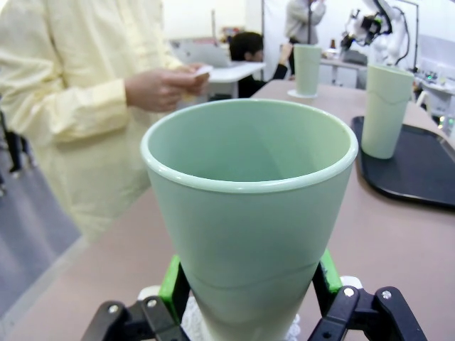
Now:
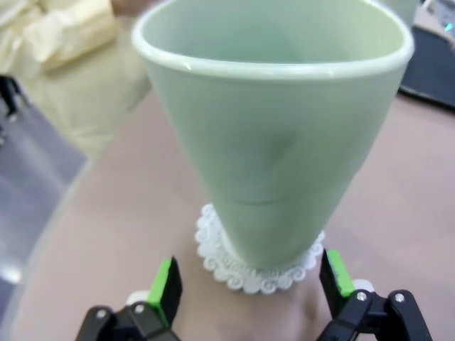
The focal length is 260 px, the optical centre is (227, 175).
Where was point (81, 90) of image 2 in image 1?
[87, 169]
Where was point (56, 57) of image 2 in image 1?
[68, 133]
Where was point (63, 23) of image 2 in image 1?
[80, 102]
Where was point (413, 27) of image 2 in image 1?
[403, 125]
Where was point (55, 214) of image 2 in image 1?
[41, 280]
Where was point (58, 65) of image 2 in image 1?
[69, 141]
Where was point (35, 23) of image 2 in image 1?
[56, 95]
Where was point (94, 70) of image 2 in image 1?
[102, 153]
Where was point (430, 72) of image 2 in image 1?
[417, 169]
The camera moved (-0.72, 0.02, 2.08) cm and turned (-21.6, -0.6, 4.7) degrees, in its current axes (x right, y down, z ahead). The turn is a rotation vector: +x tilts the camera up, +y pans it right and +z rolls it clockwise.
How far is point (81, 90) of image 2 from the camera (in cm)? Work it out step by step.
Same point in image 1: (87, 169)
Lens distortion: too large to triangulate
Depth by eye ≈ 43.0 cm
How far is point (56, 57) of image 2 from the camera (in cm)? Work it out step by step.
Same point in image 1: (68, 133)
Lens distortion: too large to triangulate
Depth by eye ≈ 32.6 cm
